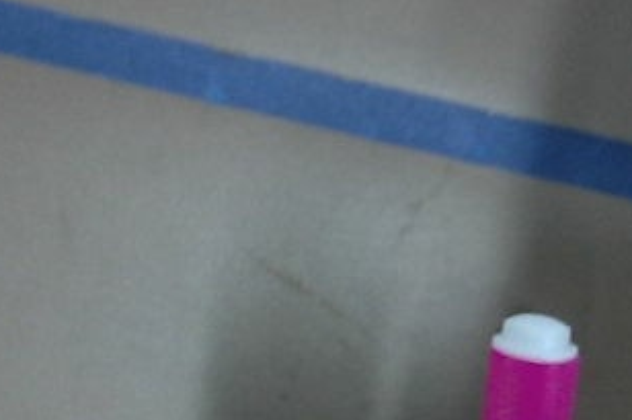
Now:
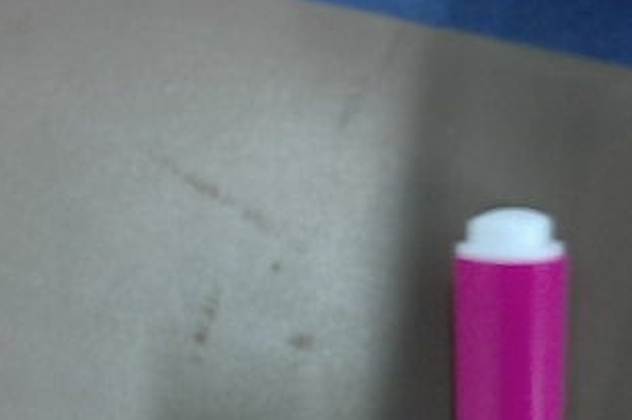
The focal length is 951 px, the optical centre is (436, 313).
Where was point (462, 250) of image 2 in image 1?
[496, 342]
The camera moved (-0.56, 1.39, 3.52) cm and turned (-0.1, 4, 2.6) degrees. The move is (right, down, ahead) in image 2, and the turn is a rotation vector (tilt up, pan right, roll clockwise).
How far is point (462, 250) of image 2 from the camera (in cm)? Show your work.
Same point in image 1: (496, 342)
Lens distortion: small
Corrected for the turn = (496, 342) rotated by (0.1, -4, -2.6) degrees = (431, 339)
Shift in y = 339 − 250 = 89 px
Pixels from centre = 339 − 313 = 26 px
Depth = (focal length × move down − pixels from centre × move ahead) / shift = (951 × 1.39 − 26 × 3.52) / 89 = (1321.89 − 91.52) / 89 = 1230.37 / 89 = 13.8 cm
